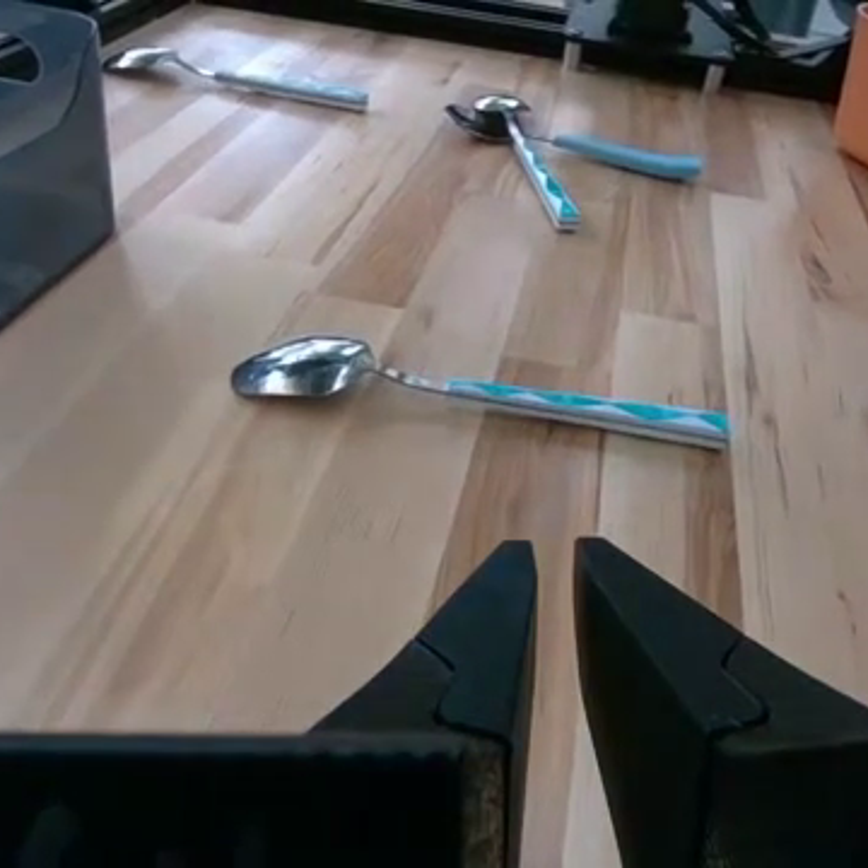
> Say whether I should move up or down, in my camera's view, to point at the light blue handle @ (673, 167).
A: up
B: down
A
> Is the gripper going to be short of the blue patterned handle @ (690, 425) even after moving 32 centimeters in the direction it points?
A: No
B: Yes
A
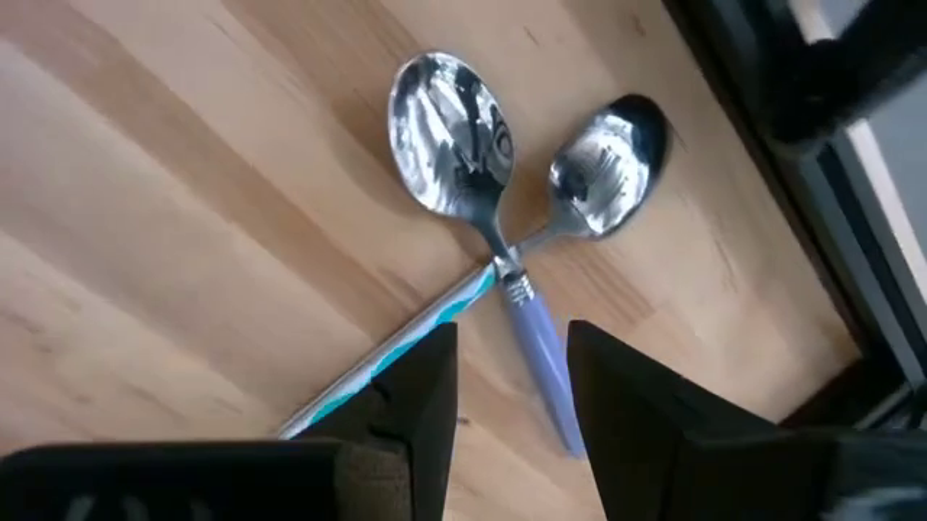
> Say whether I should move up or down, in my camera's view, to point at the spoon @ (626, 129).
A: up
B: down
A
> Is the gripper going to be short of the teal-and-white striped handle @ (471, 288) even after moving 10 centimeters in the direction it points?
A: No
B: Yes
A
